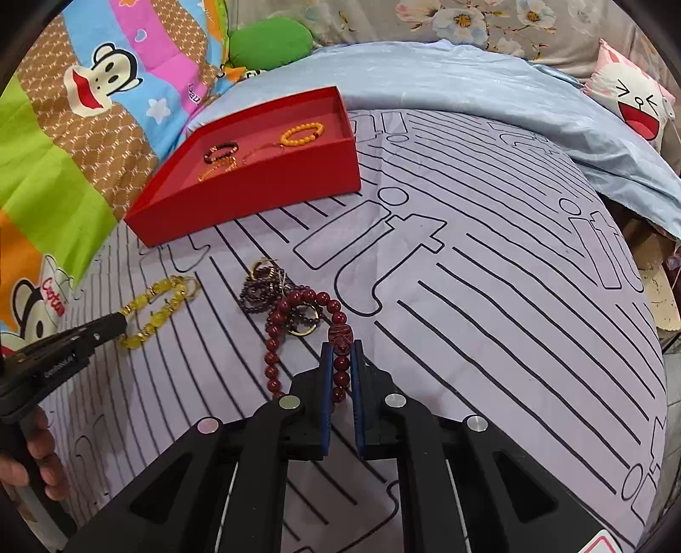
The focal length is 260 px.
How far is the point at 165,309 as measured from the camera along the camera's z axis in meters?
0.179

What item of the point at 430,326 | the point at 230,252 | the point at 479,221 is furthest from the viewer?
the point at 230,252

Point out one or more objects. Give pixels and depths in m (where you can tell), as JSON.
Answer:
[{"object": "cat-face cushion", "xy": [630, 102]}, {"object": "dark red bead bracelet", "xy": [273, 353]}, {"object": "blue sheet", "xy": [468, 77], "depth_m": 0.355}]

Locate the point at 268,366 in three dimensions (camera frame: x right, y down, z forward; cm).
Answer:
(-4.1, 4.5, 14.0)

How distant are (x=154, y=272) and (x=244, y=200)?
11.6 centimetres

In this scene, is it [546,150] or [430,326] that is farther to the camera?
[546,150]

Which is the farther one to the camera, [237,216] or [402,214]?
[237,216]

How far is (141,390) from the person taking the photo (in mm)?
144

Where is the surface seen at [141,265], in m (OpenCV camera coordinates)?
(-0.215, -0.023, 0.223)

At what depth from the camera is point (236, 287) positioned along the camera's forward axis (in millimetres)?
180

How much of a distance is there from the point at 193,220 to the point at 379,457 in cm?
24.2

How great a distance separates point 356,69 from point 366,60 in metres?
0.149

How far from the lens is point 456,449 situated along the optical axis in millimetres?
63

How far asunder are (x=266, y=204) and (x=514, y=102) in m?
0.412

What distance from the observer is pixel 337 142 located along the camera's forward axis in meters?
0.173

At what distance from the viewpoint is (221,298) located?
177 mm

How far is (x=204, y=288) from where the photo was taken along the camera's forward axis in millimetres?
186

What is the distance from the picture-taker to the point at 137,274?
216 mm
